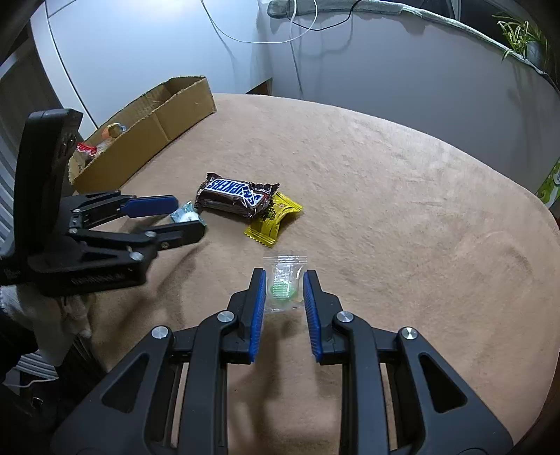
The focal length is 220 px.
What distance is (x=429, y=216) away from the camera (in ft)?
0.523

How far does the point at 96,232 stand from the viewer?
10.2 cm

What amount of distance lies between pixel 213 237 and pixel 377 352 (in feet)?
0.502

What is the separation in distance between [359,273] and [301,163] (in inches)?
4.81

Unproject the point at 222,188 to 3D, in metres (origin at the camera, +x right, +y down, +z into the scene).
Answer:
(-0.052, -0.028, 0.180)

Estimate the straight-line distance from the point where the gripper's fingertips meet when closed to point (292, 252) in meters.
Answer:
0.035

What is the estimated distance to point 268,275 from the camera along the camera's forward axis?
0.398 feet

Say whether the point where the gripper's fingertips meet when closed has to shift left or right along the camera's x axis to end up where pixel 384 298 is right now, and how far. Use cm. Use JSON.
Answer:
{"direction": "right", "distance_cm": 7.0}

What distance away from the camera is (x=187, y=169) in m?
0.234

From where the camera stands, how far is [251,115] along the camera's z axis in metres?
0.281

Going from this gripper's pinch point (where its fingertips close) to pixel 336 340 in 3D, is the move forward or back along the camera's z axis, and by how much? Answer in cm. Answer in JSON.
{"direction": "back", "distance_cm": 6.1}

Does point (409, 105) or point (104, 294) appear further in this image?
point (409, 105)

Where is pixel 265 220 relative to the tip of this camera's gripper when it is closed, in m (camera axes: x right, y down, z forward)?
(-0.014, -0.037, 0.039)

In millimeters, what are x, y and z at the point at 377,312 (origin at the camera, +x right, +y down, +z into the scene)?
(65, 62, 126)

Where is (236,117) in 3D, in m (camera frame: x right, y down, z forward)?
(-0.066, -0.151, 0.284)

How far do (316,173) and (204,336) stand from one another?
173 millimetres

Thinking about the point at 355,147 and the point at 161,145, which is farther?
the point at 161,145

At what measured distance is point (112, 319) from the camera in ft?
0.455

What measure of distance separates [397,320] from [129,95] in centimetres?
58.4

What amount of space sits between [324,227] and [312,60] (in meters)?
0.678

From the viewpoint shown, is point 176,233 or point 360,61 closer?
point 176,233

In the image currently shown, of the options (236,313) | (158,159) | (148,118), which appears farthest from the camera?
(158,159)

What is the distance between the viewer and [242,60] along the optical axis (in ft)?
1.805

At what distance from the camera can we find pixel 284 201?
179 mm

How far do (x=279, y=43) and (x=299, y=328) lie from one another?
2.685 feet

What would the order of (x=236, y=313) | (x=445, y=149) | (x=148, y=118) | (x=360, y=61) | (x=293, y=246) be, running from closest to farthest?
(x=236, y=313), (x=293, y=246), (x=445, y=149), (x=148, y=118), (x=360, y=61)

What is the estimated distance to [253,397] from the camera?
104 millimetres
